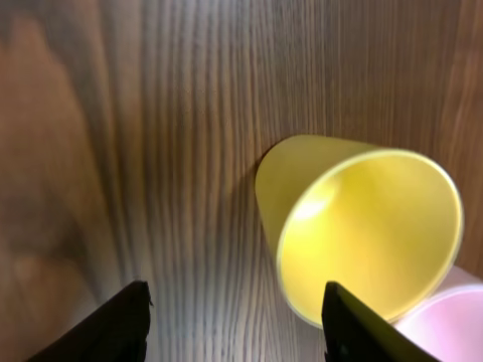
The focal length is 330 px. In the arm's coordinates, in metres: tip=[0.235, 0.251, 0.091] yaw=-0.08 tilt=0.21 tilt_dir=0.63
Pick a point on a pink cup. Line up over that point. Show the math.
Pink cup: pixel (464, 325)
Where the gripper would land: (206, 183)
Error right in the picture: about 0.132 m
Error up in the picture: about -0.064 m
Picture right, in the arm's axes = (cos(yaw), sin(yaw)) = (cos(-0.08), sin(-0.08)) = (0.997, -0.080)
Picture up, in the arm's axes = (-sin(yaw), cos(yaw)) = (0.080, 0.997)
Move = error right * picture right + error up * picture up = 0.132 * (0.997, -0.080) + (-0.064) * (0.080, 0.997) = (0.126, -0.074) m
Goal = tip + move = (0.235, 0.251) + (0.126, -0.074) = (0.361, 0.177) m
Distance to move = sqrt(0.126^2 + (-0.074)^2) = 0.146 m
Lined up before moving (within 0.02 m)? 0.146 >= 0.02, so no
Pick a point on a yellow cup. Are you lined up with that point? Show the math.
Yellow cup: pixel (359, 200)
Where the gripper would land: (206, 183)
Error right in the picture: about 0.080 m
Error up in the picture: about -0.003 m
Picture right, in the arm's axes = (cos(yaw), sin(yaw)) = (cos(-0.08), sin(-0.08)) = (0.997, -0.080)
Picture up, in the arm's axes = (-sin(yaw), cos(yaw)) = (0.080, 0.997)
Move = error right * picture right + error up * picture up = 0.080 * (0.997, -0.080) + (-0.003) * (0.080, 0.997) = (0.080, -0.009) m
Goal = tip + move = (0.235, 0.251) + (0.080, -0.009) = (0.315, 0.242) m
Distance to move = sqrt(0.080^2 + (-0.009)^2) = 0.081 m
Lined up (within 0.02 m)? 0.081 >= 0.02, so no
